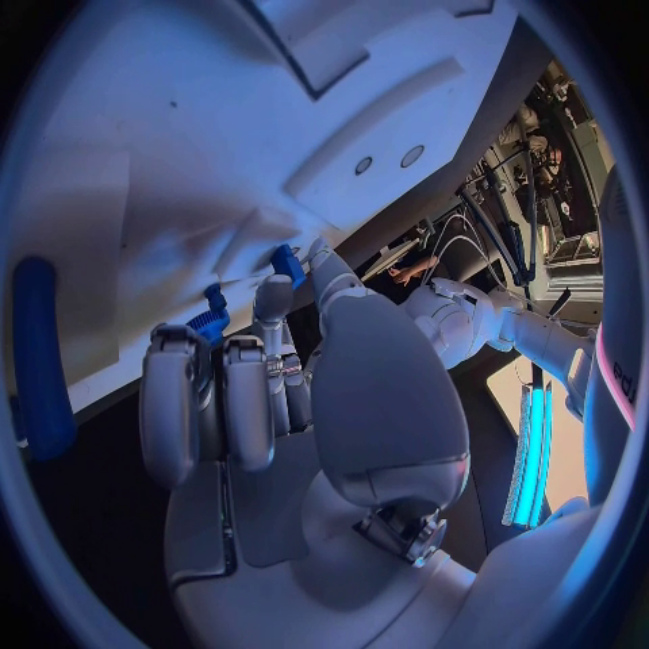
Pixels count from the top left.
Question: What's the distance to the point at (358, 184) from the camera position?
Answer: About 4.3 inches.

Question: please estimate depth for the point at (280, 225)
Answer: The camera is 4.2 inches from the point at (280, 225).

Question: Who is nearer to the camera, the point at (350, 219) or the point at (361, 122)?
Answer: I'd say the point at (361, 122).

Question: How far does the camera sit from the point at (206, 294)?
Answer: The point at (206, 294) sits about 4.9 inches away.

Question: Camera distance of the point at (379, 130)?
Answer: 2.7 inches.

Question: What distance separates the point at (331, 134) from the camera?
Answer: About 2.8 inches from the camera.

